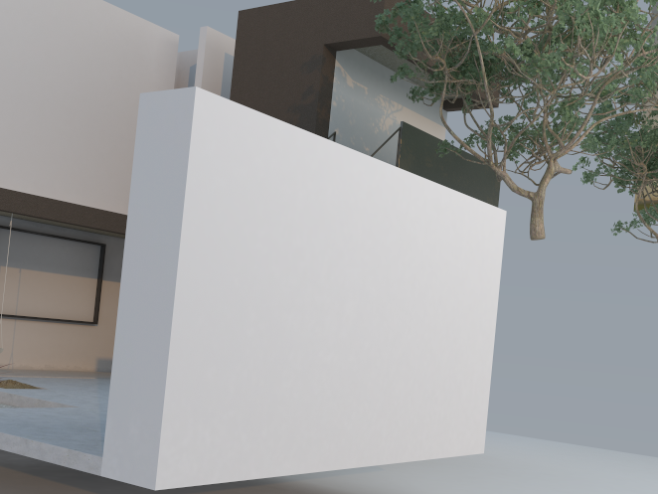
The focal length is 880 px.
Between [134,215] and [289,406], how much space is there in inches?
65.6

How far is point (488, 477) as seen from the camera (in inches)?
438

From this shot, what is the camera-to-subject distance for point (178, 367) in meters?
5.13

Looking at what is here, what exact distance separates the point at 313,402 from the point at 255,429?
24.4 inches

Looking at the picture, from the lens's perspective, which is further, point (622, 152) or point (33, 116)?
point (622, 152)

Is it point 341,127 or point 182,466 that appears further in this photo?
point 341,127

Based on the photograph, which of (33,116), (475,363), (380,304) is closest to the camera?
(380,304)

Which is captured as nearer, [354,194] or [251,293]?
[251,293]

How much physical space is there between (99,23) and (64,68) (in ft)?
3.40

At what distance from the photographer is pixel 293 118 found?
13.0 metres

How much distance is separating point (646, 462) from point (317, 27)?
352 inches

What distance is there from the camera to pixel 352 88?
44.0ft

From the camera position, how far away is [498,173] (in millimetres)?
10583

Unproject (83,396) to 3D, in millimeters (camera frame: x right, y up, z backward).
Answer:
(-2550, -1553, -9084)

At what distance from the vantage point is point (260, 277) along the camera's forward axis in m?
5.70

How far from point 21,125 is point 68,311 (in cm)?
284

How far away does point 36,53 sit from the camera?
13159 millimetres

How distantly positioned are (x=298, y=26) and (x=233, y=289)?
27.6 feet

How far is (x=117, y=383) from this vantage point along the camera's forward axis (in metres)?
5.30

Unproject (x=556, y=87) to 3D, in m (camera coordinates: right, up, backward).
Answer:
(2.55, 1.77, -9.97)

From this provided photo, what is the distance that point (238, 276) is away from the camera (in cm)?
553

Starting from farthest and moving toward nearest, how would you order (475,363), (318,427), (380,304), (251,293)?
1. (475,363)
2. (380,304)
3. (318,427)
4. (251,293)

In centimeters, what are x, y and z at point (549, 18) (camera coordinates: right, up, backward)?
(230, 238, -935)
